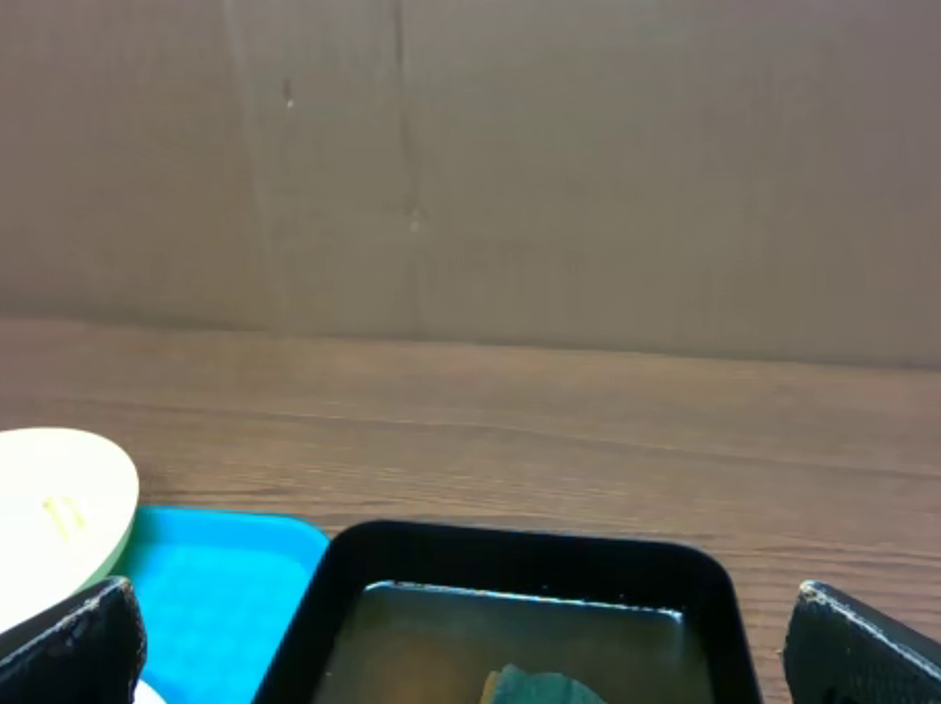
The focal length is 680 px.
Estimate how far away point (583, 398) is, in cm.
52.9
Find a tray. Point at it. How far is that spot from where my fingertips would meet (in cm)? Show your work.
Where the fingertips would meet: pixel (458, 616), depth ~ 9.5 cm
Tray: pixel (440, 601), depth ~ 34.1 cm
Ahead = object depth - fingertip depth = 34.1 - 9.5 = 24.6 cm
Right of the fingertips ~ -1.0 cm
Down from the fingertips ~ 8.3 cm
Distance = sqrt(ahead**2 + right**2 + down**2) = sqrt(24.6**2 + (-1.0)**2 + 8.3**2) = 26.0 cm
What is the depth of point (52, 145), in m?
0.63
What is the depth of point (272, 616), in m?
0.34
